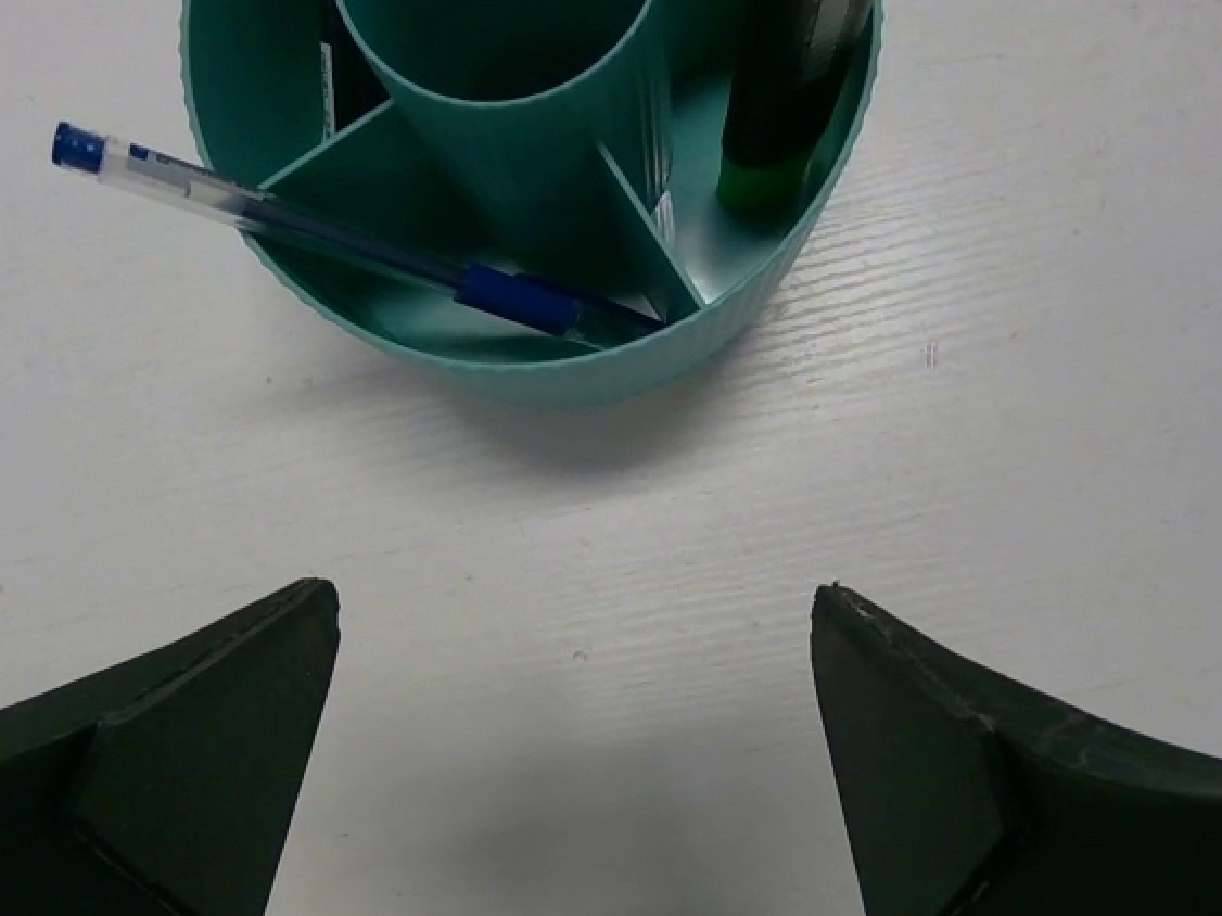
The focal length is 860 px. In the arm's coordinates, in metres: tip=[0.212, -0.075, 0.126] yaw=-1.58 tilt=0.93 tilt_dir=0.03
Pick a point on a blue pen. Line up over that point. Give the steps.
Blue pen: pixel (311, 224)
Going straight down, the gripper lands at: (603, 576)
Gap right in the picture ≈ -0.058 m
Gap up in the picture ≈ 0.077 m
Picture right, in the arm's axes = (cos(yaw), sin(yaw)) = (cos(-1.58), sin(-1.58)) = (-0.009, -1.000)
Picture up, in the arm's axes = (-sin(yaw), cos(yaw)) = (1.000, -0.009)
Move = gap right * picture right + gap up * picture up = -0.058 * (-0.009, -1.000) + 0.077 * (1.000, -0.009) = (0.078, 0.057) m
Target = tip + move = (0.212, -0.075) + (0.078, 0.057) = (0.290, -0.018) m
Length of the move = sqrt(0.078^2 + 0.057^2) = 0.097 m
Already lined up (within 0.02 m)? 0.097 >= 0.02, so no
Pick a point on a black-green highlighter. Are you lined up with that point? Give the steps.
Black-green highlighter: pixel (780, 129)
Going straight down, the gripper lands at: (603, 576)
Gap right in the picture ≈ 0.043 m
Gap up in the picture ≈ 0.102 m
Picture right, in the arm's axes = (cos(yaw), sin(yaw)) = (cos(-1.58), sin(-1.58)) = (-0.009, -1.000)
Picture up, in the arm's axes = (-sin(yaw), cos(yaw)) = (1.000, -0.009)
Move = gap right * picture right + gap up * picture up = 0.043 * (-0.009, -1.000) + 0.102 * (1.000, -0.009) = (0.102, -0.044) m
Target = tip + move = (0.212, -0.075) + (0.102, -0.044) = (0.314, -0.119) m
Length of the move = sqrt(0.102^2 + (-0.044)^2) = 0.111 m
Lined up (within 0.02 m)? 0.111 >= 0.02, so no
